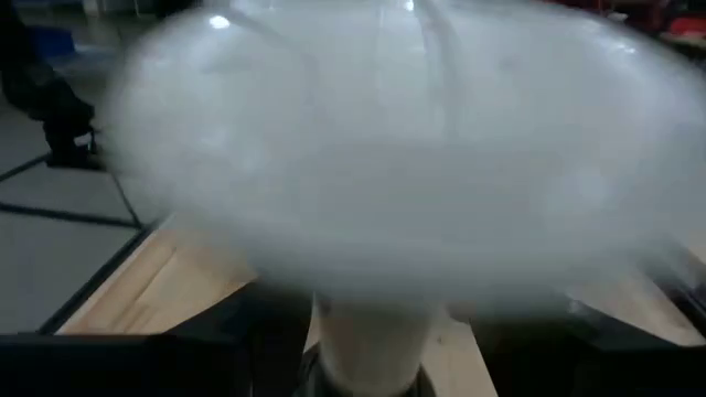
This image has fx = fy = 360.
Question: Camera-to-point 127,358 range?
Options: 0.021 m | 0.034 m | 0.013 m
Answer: 0.034 m

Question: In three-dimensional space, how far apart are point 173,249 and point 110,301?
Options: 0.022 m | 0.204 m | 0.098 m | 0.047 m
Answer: 0.098 m

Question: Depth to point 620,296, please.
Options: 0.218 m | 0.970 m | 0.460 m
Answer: 0.460 m

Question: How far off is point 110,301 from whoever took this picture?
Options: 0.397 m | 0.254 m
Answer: 0.397 m

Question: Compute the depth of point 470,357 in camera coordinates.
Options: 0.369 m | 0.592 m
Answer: 0.369 m

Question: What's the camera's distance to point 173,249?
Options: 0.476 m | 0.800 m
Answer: 0.476 m

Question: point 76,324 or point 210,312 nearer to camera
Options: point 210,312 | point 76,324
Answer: point 210,312

